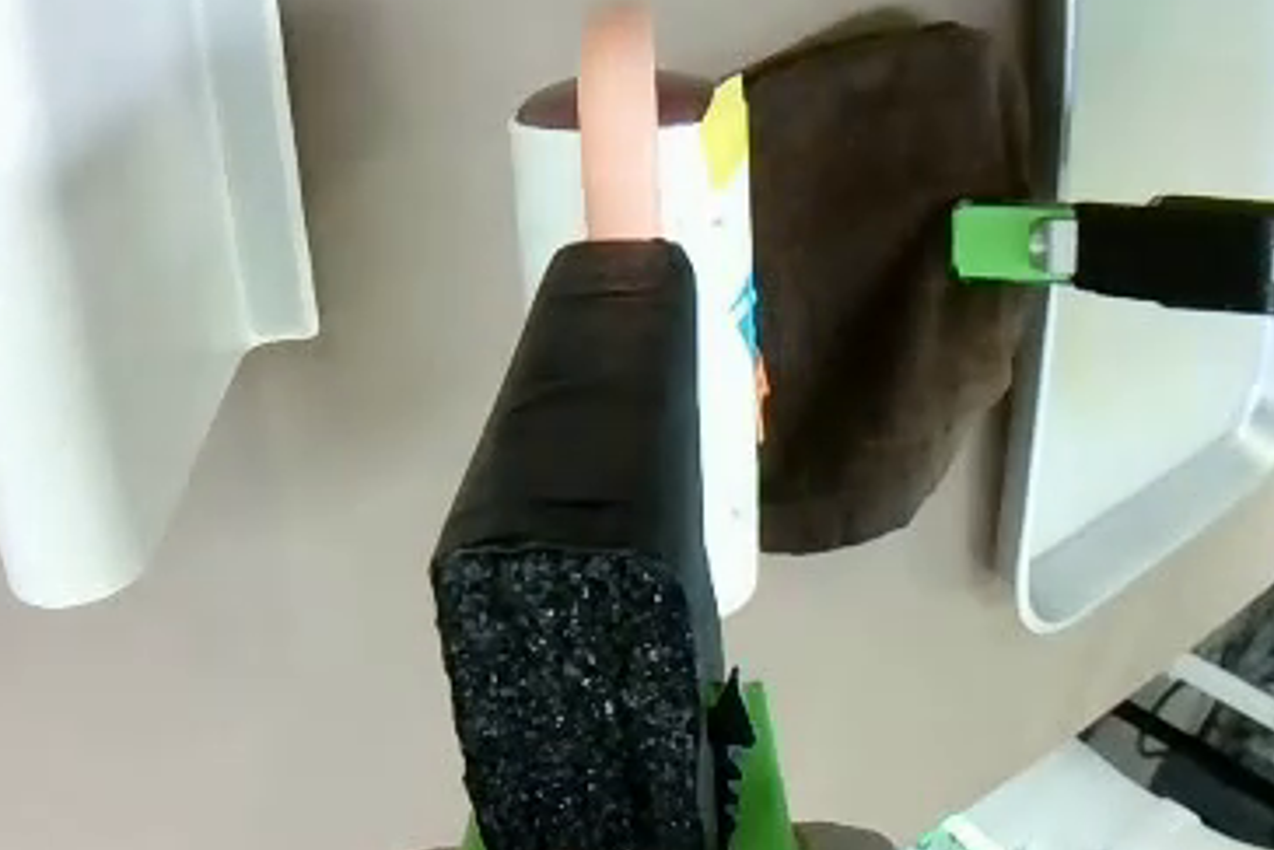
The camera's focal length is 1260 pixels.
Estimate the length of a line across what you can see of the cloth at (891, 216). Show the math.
Real span ~ 17.7 cm
Opposite edges: (885, 11), (901, 525)
Span in the image = sqrt((901 - 885)**2 + (525 - 11)**2) = 514 px
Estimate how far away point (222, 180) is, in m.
0.269
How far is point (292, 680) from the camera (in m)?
0.352
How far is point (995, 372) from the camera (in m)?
0.463
